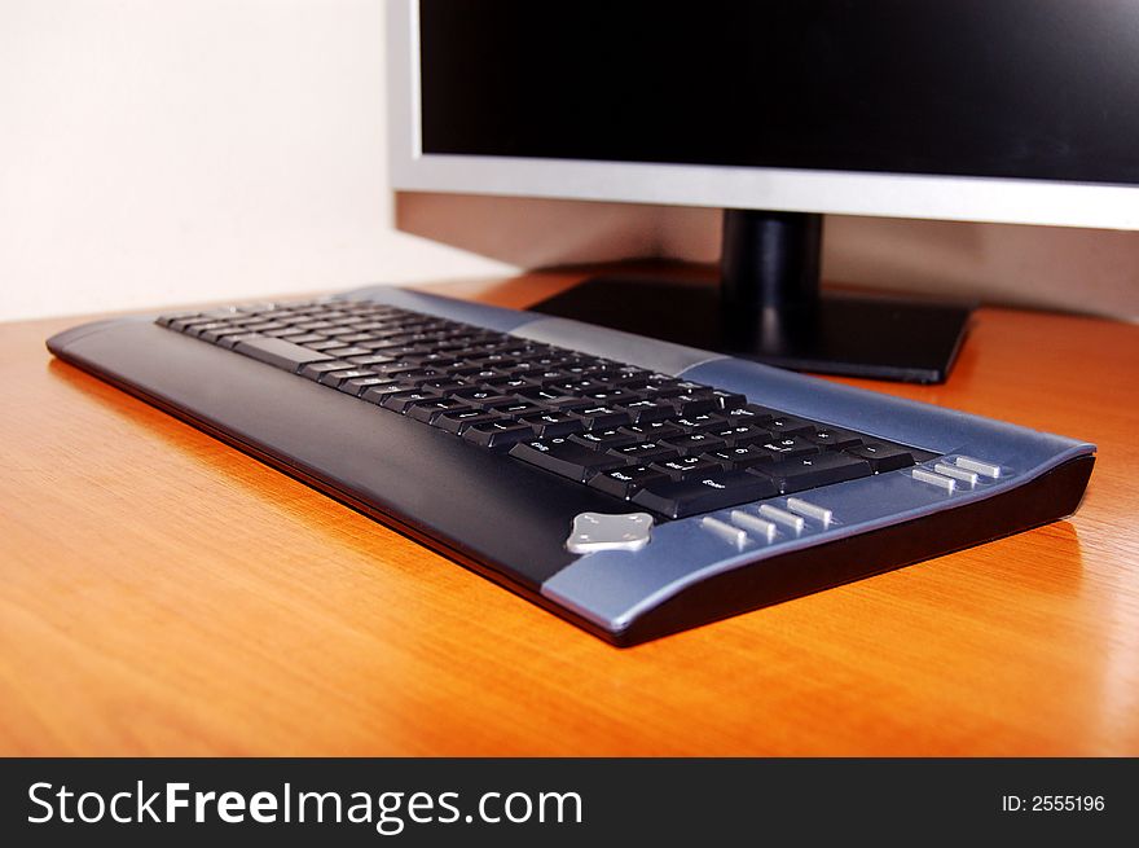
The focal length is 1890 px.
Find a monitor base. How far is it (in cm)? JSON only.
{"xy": [778, 332], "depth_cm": 102.2}
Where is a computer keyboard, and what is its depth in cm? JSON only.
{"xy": [592, 451], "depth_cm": 68.5}
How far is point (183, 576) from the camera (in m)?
0.654
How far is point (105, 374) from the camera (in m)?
0.888
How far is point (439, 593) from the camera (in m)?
0.642
